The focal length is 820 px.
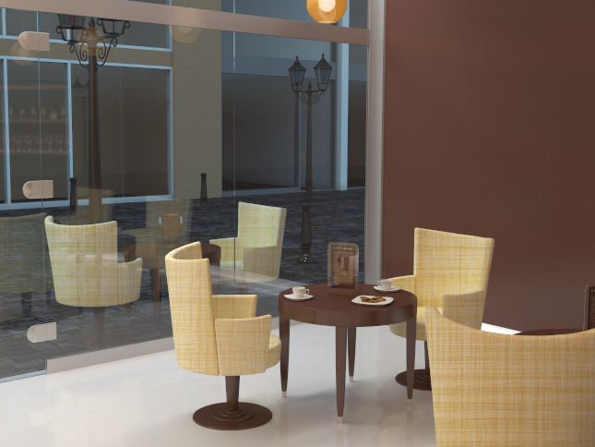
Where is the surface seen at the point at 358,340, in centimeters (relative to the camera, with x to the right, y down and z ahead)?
(50, 96, 675)

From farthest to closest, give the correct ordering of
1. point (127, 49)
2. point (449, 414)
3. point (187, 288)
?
point (127, 49) > point (187, 288) > point (449, 414)

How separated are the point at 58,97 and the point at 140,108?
0.64m

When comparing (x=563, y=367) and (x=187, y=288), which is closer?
(x=563, y=367)

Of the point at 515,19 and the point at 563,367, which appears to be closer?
the point at 563,367

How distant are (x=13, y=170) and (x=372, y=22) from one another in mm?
3639

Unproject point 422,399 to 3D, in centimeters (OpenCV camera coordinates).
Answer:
(81, 113, 527)

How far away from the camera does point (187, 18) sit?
6251mm

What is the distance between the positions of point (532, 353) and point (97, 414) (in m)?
2.98

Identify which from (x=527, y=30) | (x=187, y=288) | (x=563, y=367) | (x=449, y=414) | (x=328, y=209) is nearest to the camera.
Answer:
(x=563, y=367)

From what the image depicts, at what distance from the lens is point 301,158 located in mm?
7145

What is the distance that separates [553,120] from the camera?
6.27 m

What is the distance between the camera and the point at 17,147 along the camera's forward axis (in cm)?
549

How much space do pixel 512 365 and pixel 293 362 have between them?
3275mm

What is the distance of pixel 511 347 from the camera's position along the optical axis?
2.95 metres

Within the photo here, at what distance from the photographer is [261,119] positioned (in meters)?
6.82

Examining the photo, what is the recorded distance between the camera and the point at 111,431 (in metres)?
4.69

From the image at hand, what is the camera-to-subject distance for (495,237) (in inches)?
267

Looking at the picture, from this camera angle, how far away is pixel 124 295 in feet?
20.1

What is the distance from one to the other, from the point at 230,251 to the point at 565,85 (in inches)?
116

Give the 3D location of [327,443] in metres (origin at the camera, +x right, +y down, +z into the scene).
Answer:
(0.17, 1.21, 4.52)

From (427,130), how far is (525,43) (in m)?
1.21
